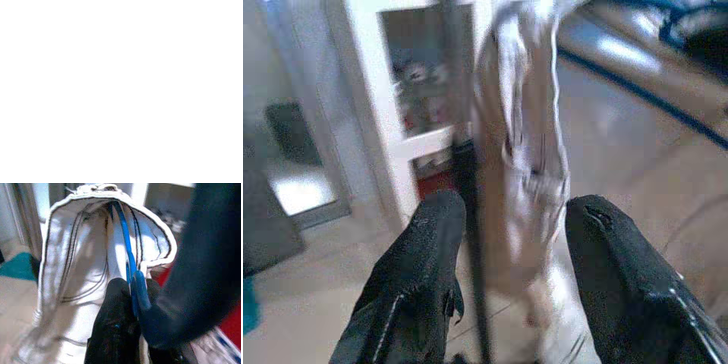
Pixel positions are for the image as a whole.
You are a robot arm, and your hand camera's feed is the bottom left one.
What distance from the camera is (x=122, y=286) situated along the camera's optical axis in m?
0.079

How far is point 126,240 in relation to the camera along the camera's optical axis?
91 millimetres

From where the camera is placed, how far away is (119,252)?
0.105 metres

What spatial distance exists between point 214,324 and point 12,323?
106.2 cm

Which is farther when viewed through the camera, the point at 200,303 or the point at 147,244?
the point at 147,244

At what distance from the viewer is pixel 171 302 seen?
0.068m

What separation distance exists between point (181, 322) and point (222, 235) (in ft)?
0.115

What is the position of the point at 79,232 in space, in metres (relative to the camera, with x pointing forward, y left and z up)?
(0.116, 0.030, 0.030)

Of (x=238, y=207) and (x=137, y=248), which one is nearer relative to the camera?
(x=238, y=207)

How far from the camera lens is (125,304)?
2.71 inches

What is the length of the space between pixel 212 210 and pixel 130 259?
1.83 inches

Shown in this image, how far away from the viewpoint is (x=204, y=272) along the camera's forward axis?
5.4 cm

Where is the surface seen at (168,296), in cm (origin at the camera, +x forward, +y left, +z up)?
(7.0, -2.1, -1.0)

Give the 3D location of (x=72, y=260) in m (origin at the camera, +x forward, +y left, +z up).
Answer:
(0.128, 0.038, 0.010)

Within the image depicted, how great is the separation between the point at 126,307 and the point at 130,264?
2.8 cm

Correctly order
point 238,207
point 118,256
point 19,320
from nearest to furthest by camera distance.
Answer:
1. point 238,207
2. point 118,256
3. point 19,320

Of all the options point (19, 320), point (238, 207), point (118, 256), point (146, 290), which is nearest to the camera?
point (238, 207)

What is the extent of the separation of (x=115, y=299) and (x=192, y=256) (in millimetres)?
35

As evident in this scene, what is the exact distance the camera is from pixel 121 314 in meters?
0.065

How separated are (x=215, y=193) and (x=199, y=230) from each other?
0.039 ft

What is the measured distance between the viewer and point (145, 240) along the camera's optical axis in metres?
0.095

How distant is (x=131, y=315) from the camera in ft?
0.224
